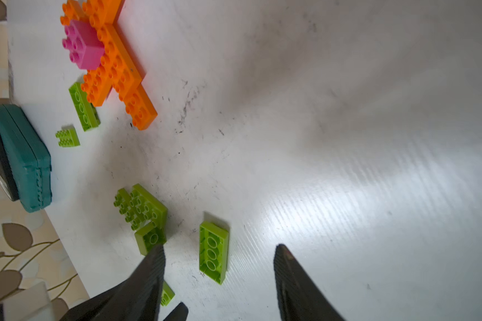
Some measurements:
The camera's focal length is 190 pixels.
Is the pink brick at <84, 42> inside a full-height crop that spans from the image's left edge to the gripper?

yes

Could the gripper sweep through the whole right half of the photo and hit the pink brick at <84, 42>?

no

